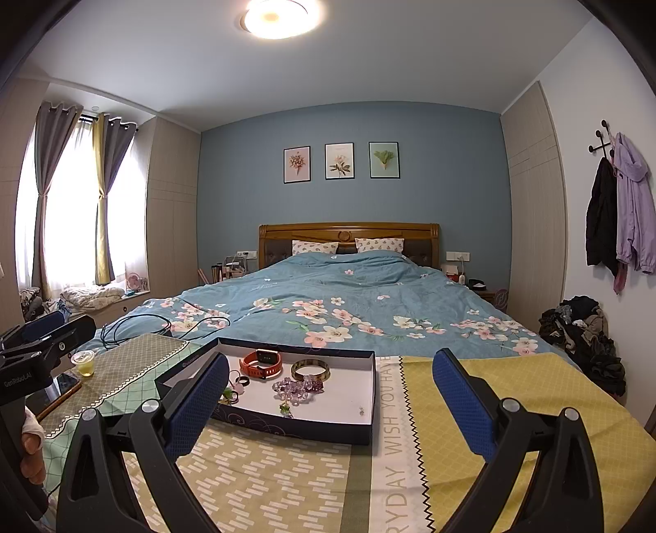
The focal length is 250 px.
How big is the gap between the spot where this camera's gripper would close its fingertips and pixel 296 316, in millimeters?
685

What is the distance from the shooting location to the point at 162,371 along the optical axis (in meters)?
0.35

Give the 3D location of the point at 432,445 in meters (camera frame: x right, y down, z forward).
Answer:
(0.114, 0.178, 0.219)

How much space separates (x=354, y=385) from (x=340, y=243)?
209.7cm

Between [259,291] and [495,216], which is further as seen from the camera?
[495,216]

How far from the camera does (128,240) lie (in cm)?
206.3

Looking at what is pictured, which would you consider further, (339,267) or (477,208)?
(477,208)

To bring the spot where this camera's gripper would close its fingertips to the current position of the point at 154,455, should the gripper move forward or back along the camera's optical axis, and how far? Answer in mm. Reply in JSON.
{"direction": "back", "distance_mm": 88}

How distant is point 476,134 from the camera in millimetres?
2005

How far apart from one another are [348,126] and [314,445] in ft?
9.01

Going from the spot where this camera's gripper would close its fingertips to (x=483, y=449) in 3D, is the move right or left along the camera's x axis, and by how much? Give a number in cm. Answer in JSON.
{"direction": "right", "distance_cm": 4.9}

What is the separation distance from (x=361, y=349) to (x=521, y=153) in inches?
99.18

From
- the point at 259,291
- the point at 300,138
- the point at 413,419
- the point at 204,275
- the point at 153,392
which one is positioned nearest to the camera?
the point at 413,419

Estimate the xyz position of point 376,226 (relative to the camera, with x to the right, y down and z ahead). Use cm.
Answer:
(45.0, -55.1, 233.1)

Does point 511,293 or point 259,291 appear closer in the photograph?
point 259,291

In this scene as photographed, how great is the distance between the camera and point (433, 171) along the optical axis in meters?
2.19

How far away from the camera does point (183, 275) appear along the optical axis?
2615 mm

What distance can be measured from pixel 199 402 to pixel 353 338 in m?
0.65

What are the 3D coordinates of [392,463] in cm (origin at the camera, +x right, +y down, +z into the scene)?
(6.4, 18.2, 20.2)

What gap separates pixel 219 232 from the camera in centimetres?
275.1

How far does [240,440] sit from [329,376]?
0.18 meters

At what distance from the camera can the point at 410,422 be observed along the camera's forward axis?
0.27m

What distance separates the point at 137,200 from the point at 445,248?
3.22m

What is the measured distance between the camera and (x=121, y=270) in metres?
2.03

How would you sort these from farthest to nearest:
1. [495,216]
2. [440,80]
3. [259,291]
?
[495,216] > [440,80] > [259,291]

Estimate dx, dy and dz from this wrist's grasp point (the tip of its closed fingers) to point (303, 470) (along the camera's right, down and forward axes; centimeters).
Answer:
(-2.6, 14.8, 6.9)

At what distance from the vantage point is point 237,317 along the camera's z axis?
1.00 metres
